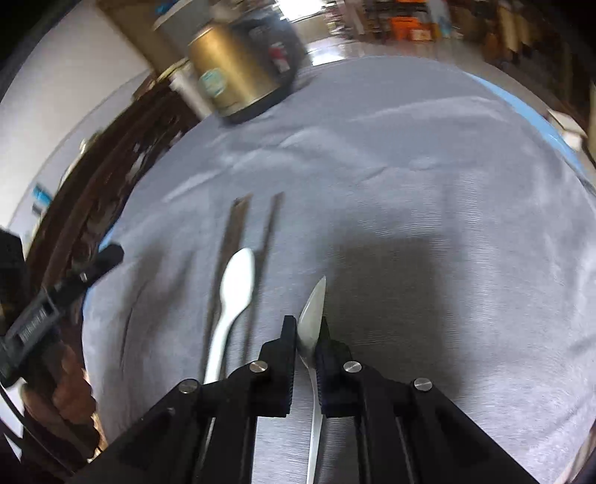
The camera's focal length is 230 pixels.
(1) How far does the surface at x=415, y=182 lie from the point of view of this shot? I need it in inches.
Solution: 6
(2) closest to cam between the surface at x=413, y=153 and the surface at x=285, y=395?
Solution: surface at x=285, y=395
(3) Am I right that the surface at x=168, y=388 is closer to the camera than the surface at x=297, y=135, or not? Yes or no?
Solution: Yes.
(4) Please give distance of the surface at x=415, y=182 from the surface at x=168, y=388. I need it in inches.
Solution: 11
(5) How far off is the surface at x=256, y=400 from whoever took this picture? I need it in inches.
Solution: 3
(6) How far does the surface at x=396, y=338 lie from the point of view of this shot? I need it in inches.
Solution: 4
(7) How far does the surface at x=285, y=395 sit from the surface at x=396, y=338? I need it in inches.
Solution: 3
